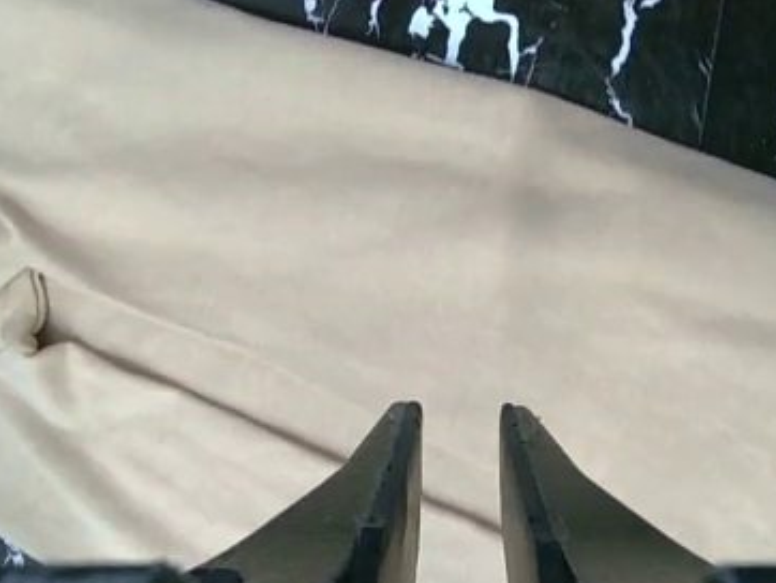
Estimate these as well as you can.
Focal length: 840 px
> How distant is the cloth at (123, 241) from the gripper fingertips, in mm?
Approximately 172 millimeters
